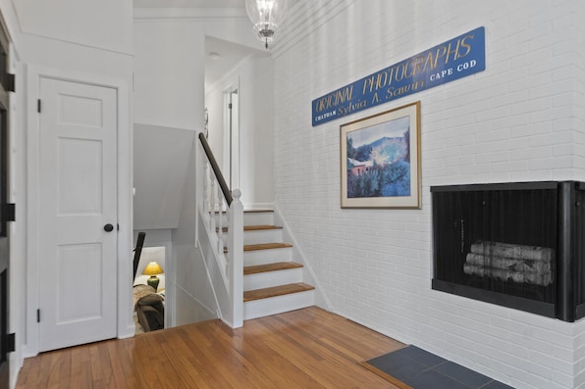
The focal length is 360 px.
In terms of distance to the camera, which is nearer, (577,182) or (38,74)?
(577,182)

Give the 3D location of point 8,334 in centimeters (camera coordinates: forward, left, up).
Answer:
(220, 171, -84)

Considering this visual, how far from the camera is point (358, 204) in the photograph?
3313 mm

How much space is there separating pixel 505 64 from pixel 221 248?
8.98 ft

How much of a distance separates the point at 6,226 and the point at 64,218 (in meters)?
0.59

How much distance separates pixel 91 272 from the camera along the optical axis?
9.46 ft

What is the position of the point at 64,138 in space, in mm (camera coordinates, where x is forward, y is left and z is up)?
(2791, 1737, 426)

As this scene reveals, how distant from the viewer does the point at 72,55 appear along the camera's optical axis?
2837 mm

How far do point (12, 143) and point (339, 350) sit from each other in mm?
2683

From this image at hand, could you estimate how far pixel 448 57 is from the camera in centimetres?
252

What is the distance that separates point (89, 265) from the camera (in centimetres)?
288

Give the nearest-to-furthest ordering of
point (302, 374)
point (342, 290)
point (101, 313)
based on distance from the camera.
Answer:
point (302, 374) → point (101, 313) → point (342, 290)

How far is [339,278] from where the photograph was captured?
357cm

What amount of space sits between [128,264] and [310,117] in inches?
91.6

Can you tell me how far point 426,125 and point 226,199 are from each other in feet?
6.08

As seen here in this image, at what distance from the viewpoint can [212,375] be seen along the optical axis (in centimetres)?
236

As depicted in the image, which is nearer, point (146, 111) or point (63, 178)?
point (63, 178)

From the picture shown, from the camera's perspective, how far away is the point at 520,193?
2.12 metres

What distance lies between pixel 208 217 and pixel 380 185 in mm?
1887

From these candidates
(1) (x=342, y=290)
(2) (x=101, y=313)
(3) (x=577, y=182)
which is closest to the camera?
(3) (x=577, y=182)

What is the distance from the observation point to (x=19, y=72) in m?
2.64

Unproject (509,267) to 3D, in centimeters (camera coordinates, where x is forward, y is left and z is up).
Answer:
(219, -134, -45)
